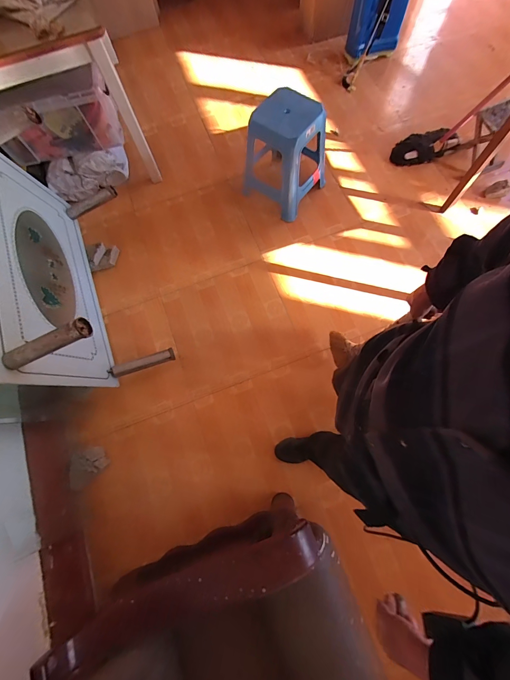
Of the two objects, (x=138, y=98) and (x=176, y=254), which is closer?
(x=176, y=254)

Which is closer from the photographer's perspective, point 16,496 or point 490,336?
point 490,336

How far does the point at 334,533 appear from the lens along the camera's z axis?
1204 millimetres

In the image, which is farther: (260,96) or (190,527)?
(260,96)

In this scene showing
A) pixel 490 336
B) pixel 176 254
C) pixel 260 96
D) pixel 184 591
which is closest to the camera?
pixel 490 336

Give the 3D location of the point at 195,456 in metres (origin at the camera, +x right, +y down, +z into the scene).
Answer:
(-0.265, 0.514, 1.336)

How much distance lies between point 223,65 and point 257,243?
4.123 ft

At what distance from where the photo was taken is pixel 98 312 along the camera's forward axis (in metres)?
1.401

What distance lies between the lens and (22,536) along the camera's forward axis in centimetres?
104.7

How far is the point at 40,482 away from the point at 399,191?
2256mm

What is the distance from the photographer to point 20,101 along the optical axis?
130.0cm

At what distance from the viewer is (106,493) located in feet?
4.378

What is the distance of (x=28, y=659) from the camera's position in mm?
923

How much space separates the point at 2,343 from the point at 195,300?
78.9 centimetres

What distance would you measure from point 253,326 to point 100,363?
70.9 centimetres

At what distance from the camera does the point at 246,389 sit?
55.51 inches

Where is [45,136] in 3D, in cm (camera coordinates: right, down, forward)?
(-104.8, -102.4, 148.7)

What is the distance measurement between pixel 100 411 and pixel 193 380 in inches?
17.46

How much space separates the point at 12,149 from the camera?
1.490 m

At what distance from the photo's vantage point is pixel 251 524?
1091 millimetres

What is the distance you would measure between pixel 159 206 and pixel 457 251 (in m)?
1.627

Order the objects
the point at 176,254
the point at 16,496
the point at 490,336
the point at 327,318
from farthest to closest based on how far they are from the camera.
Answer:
the point at 176,254
the point at 327,318
the point at 16,496
the point at 490,336

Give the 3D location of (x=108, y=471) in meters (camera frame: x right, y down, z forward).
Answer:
(-0.655, 0.587, 1.355)
